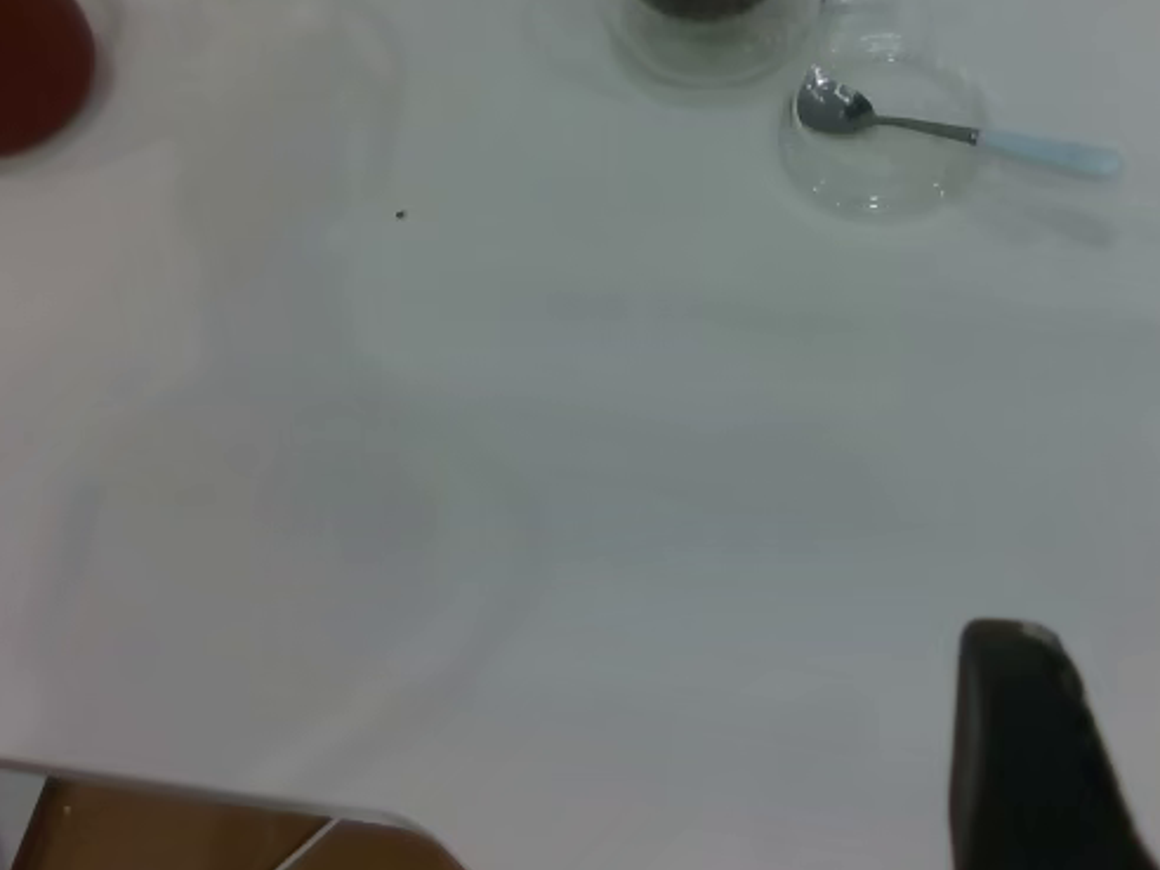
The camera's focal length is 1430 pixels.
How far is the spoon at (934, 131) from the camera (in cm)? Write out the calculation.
Physical span ≈ 13.0 cm
Opposite edges: (796, 93), (1101, 178)
Span in pixels = √((1101 - 796)² + (178 - 93)²) = 317 px
Distance from the camera = focal length · physical span / span in pixels = 1430 · 13.0 / 317 = 58.6 cm
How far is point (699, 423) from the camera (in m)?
0.54
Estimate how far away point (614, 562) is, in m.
0.51
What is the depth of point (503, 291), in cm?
57.6
